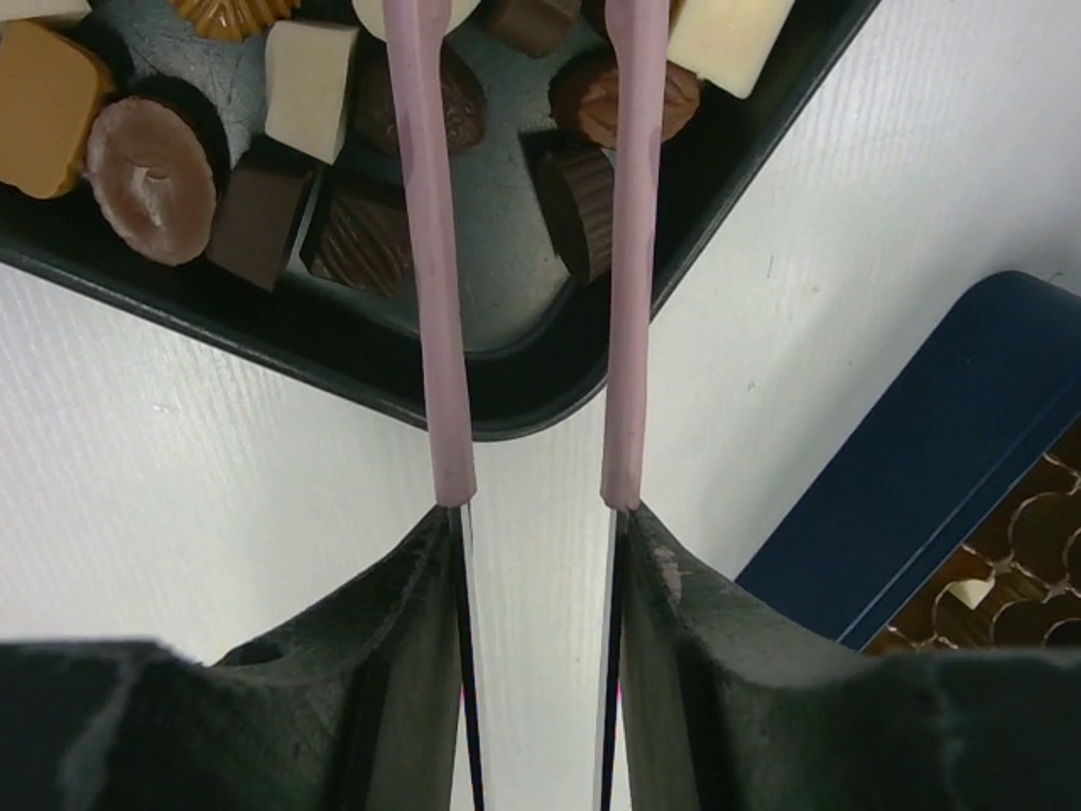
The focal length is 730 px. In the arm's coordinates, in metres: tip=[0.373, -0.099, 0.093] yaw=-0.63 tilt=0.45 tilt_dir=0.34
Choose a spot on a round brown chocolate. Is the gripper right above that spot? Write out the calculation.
Round brown chocolate: at (147, 164)
Spot straight below the gripper: (472, 342)
Offset right in the picture ≈ -0.070 m
Offset up in the picture ≈ 0.059 m
Picture right, in the arm's axes = (cos(yaw), sin(yaw)) = (cos(-0.63), sin(-0.63)) = (0.808, -0.589)
Picture up, in the arm's axes = (-sin(yaw), cos(yaw)) = (0.589, 0.808)
Move = offset right * picture right + offset up * picture up = -0.070 * (0.808, -0.589) + 0.059 * (0.589, 0.808) = (-0.022, 0.089) m
Goal = tip + move = (0.373, -0.099) + (-0.022, 0.089) = (0.351, -0.010) m
Length of the move = sqrt((-0.022)^2 + 0.089^2) = 0.092 m
Lined up (within 0.02 m)? 0.092 >= 0.02, so no
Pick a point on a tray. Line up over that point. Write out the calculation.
Tray: at (316, 330)
Spot straight below the gripper: (472, 342)
Offset right in the picture ≈ -0.042 m
Offset up in the picture ≈ 0.014 m
Picture right, in the arm's axes = (cos(yaw), sin(yaw)) = (cos(-0.63), sin(-0.63)) = (0.808, -0.589)
Picture up, in the arm's axes = (-sin(yaw), cos(yaw)) = (0.589, 0.808)
Move = offset right * picture right + offset up * picture up = -0.042 * (0.808, -0.589) + 0.014 * (0.589, 0.808) = (-0.026, 0.036) m
Goal = tip + move = (0.373, -0.099) + (-0.026, 0.036) = (0.347, -0.063) m
Length of the move = sqrt((-0.026)^2 + 0.036^2) = 0.044 m
Lined up already (within 0.02 m)? 0.044 >= 0.02, so no
